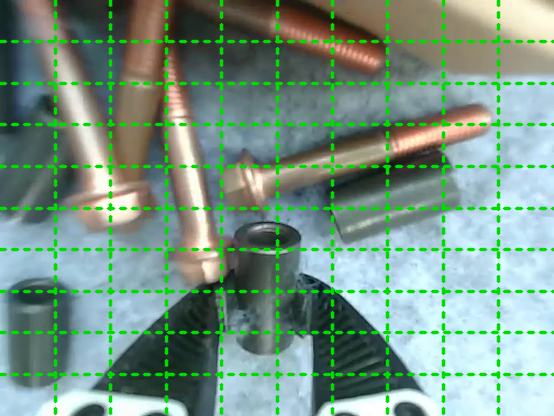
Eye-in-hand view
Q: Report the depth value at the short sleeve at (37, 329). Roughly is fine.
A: 127mm
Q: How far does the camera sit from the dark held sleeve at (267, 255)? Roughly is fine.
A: 101mm
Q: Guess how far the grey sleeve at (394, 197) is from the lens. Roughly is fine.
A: 115mm
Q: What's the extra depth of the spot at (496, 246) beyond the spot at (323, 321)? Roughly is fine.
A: 24mm
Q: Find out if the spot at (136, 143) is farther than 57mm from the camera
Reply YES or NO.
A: YES
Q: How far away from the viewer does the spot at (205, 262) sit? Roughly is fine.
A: 112mm
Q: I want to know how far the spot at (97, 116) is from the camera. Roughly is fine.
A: 100mm
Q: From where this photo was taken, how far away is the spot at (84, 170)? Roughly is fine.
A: 98mm
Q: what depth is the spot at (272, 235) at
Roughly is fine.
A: 112mm
